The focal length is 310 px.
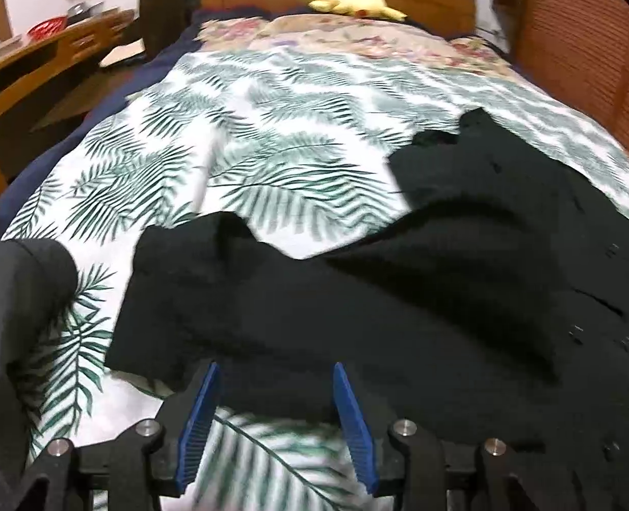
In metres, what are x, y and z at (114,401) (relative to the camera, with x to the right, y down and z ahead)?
(-0.110, 0.080, 0.134)

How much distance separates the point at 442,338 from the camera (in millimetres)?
161

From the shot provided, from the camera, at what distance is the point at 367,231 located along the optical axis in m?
0.24

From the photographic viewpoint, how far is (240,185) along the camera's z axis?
272 millimetres

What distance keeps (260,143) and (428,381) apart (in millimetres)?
280

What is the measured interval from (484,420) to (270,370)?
118mm

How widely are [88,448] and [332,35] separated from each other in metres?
1.29

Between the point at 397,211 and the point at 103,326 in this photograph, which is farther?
the point at 397,211

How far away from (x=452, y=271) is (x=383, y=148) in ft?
0.74

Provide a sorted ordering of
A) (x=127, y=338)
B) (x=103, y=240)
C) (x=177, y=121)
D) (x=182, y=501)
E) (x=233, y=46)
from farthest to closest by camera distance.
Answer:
(x=233, y=46) > (x=177, y=121) > (x=103, y=240) > (x=127, y=338) > (x=182, y=501)

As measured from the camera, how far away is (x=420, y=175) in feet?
0.89

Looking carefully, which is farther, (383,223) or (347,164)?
(347,164)

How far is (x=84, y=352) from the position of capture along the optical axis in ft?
0.49

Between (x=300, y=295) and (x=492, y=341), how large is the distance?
117 mm

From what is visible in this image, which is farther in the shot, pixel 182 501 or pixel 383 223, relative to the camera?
pixel 383 223

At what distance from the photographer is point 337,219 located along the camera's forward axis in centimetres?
24.6

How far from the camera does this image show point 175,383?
0.469ft

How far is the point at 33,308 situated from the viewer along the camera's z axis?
0.15 meters

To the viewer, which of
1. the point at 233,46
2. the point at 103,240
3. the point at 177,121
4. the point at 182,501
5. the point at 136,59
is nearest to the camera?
the point at 182,501

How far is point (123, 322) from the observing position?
0.502 feet

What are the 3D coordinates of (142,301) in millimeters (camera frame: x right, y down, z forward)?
(-99, 25, 161)

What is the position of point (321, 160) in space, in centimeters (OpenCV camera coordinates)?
(0.9, -9.5, 30.4)

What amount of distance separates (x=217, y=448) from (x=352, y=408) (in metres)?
0.09
